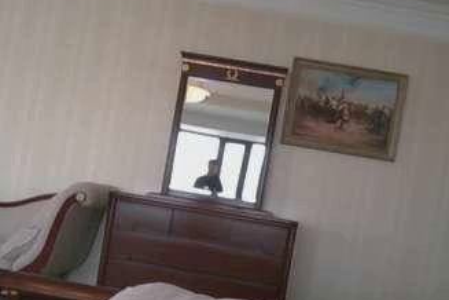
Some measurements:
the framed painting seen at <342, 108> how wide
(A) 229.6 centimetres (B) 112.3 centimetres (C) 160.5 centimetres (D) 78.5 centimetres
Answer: D
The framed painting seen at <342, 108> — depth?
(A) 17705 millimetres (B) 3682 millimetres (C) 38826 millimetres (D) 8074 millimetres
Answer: B
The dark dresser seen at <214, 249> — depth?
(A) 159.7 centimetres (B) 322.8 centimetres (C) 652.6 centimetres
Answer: B
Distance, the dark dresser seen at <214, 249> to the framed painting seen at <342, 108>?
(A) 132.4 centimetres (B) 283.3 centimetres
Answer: A
